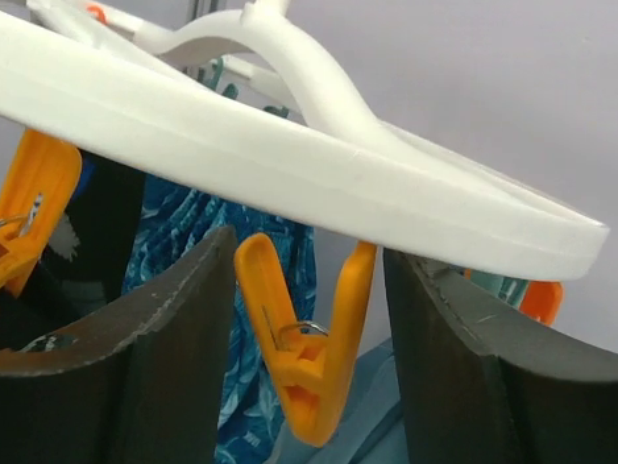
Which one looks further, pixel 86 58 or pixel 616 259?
pixel 616 259

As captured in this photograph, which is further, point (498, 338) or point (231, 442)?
point (231, 442)

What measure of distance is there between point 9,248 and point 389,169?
0.309ft

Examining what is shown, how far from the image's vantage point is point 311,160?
80 millimetres

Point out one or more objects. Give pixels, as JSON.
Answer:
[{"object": "orange clip", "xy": [309, 376]}, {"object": "hanger", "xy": [210, 139]}]

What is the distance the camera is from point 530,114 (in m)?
0.341

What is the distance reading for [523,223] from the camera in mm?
93

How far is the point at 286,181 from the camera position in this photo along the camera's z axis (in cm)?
8.1

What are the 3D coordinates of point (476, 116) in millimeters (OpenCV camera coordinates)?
(118, -82, 365)

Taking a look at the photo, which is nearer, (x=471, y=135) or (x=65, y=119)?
(x=65, y=119)

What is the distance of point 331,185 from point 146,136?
2.9cm

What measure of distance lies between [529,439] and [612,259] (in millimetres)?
328

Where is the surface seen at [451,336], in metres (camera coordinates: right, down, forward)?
(0.021, 0.015, 0.075)

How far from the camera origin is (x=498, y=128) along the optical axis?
0.357 metres

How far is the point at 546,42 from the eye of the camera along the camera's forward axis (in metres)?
0.325

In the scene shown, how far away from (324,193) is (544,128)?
0.303m

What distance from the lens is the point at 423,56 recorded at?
377 mm

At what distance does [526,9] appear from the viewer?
328 mm
